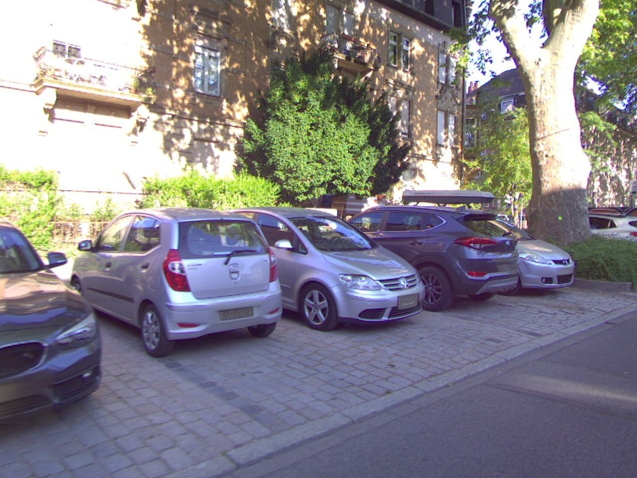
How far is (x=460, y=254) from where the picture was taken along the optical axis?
25.4 ft

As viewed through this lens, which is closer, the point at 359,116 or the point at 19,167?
the point at 19,167

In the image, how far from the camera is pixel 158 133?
16.9 meters

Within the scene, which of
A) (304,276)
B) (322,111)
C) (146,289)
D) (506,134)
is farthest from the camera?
(506,134)

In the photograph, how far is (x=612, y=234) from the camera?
13.2m

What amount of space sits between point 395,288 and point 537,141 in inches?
337

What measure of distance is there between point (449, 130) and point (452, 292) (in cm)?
2383

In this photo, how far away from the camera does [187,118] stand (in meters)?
17.9

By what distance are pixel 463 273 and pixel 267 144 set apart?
1079 centimetres

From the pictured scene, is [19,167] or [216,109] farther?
[216,109]

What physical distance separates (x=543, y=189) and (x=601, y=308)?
516 cm

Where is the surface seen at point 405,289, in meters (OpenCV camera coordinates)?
(1.12, 0.63, 6.55)

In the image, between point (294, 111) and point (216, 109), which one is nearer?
point (294, 111)

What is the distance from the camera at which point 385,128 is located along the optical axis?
60.5 feet

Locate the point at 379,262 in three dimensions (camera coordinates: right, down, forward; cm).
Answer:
(80, 30, 660)

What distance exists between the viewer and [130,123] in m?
16.0

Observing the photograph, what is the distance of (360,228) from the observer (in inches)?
312

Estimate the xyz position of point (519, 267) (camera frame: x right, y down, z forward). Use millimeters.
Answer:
(3274, 437, 8308)

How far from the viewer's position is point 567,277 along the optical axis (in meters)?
9.92

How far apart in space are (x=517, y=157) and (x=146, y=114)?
20004 mm

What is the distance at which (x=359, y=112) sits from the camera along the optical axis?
57.3 ft

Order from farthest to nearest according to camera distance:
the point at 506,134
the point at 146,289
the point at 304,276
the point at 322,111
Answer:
the point at 506,134, the point at 322,111, the point at 304,276, the point at 146,289

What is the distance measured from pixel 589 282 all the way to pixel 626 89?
127 ft
